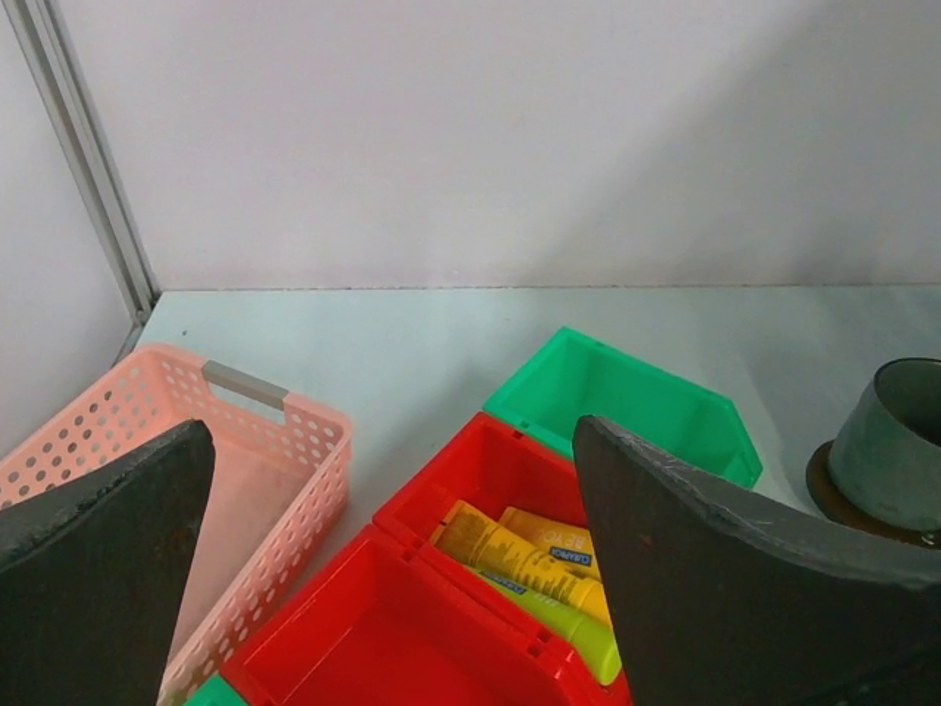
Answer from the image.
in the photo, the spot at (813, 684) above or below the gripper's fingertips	below
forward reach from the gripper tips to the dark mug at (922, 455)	12.0 cm
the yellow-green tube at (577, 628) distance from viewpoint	35.7 cm
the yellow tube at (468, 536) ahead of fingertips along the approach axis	11.1 cm
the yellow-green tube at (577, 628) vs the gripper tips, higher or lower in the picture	lower
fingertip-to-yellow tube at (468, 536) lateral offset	5.3 cm to the right
